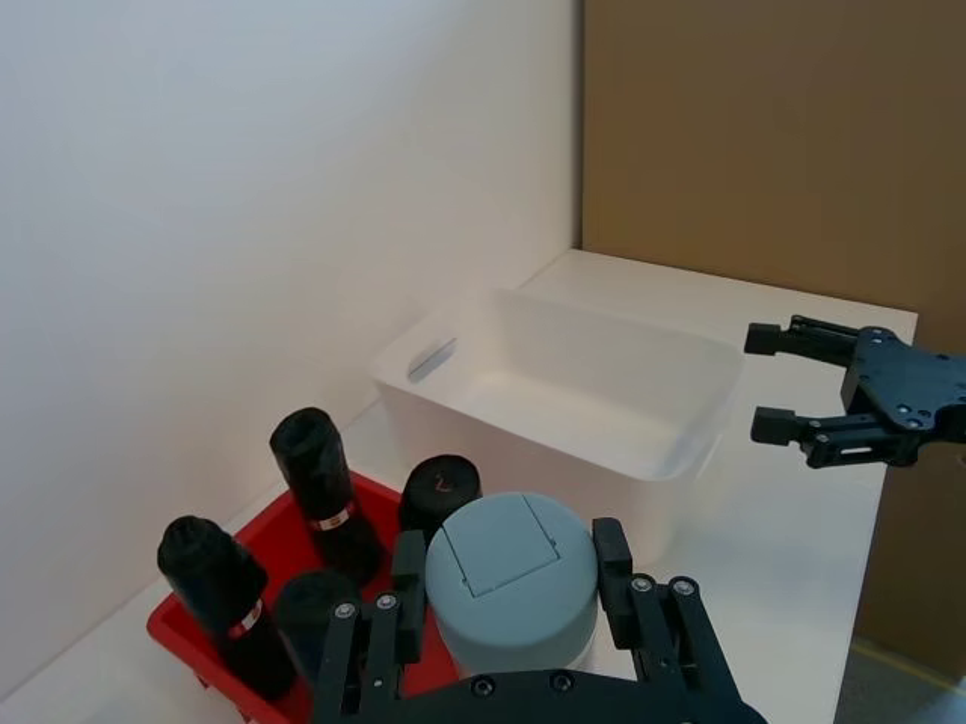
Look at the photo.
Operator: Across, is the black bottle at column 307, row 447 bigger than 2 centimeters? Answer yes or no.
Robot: Yes
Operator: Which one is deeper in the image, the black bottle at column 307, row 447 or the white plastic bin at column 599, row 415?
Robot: The white plastic bin
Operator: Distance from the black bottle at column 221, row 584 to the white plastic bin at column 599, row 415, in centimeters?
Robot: Roughly 40.4 centimeters
